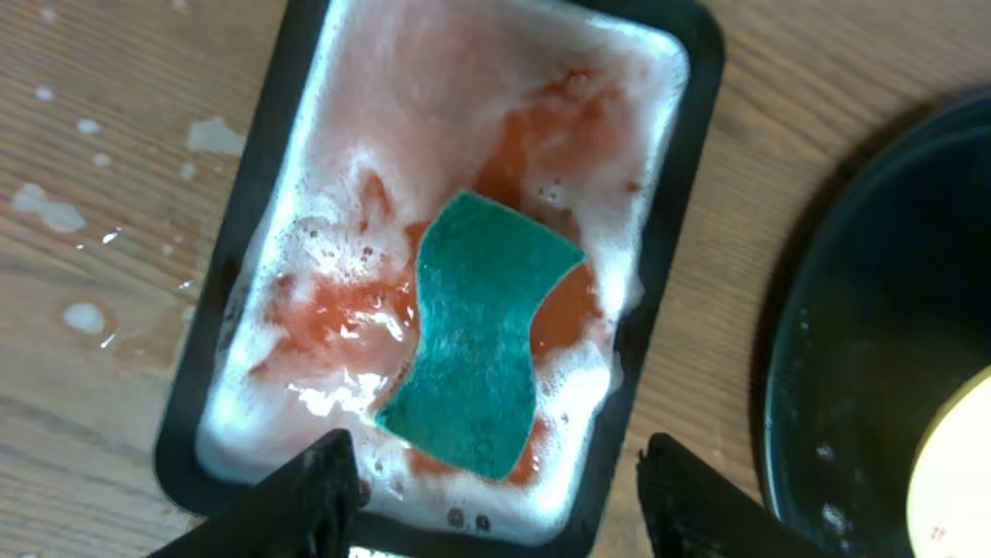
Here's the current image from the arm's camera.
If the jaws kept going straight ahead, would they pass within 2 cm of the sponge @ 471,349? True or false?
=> false
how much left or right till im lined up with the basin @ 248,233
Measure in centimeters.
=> left 11.0 cm
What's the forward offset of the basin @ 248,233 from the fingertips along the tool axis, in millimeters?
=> approximately 136 mm
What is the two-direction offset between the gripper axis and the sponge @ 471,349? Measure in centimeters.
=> left 1.2 cm, down 5.1 cm
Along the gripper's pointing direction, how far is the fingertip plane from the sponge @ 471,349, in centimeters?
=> approximately 11.2 cm
